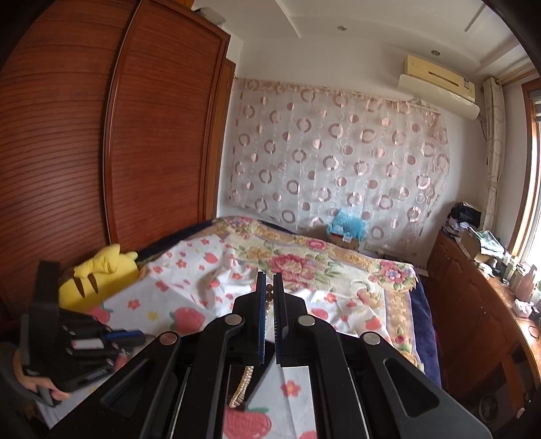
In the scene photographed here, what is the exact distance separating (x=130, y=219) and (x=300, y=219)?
165.8cm

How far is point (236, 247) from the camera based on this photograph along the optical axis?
123.6cm

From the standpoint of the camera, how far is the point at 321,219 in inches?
82.76

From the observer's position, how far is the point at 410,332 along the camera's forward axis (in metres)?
0.708

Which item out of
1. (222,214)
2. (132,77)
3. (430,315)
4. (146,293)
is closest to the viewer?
(146,293)

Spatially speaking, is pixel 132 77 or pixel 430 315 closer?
pixel 132 77

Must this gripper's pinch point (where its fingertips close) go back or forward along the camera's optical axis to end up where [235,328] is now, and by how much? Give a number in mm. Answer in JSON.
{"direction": "back", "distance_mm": 54}

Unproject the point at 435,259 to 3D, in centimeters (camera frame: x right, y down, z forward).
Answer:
(163.3, 31.7, 155.6)

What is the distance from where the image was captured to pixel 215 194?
7.787 ft

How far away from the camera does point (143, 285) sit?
1.498 ft

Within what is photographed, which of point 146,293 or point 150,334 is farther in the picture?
point 146,293

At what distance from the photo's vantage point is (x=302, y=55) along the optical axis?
5.330ft

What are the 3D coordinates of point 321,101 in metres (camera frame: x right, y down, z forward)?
(0.503, -1.227, 1.713)

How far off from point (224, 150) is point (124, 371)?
96.39 inches

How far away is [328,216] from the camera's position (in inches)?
81.42

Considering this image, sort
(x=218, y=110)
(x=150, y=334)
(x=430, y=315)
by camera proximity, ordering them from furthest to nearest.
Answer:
(x=218, y=110) → (x=430, y=315) → (x=150, y=334)

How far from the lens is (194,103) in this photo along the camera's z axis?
101.9 cm

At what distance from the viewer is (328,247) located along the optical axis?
1382 mm

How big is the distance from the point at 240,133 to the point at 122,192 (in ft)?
5.359

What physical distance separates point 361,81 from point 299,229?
1.706 m

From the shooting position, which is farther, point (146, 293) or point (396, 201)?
point (396, 201)

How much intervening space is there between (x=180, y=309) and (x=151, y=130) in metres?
0.872

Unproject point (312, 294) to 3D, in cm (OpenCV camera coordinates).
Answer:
(20.3, 31.4, 93.6)

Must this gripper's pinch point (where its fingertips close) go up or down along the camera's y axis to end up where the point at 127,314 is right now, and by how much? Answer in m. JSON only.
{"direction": "down", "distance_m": 0.159}

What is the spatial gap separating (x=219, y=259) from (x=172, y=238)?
32.5cm

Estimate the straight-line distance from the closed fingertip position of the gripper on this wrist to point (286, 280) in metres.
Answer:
0.938

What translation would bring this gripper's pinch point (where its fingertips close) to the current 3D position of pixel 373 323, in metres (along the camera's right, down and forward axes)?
(0.410, 0.344, 0.563)
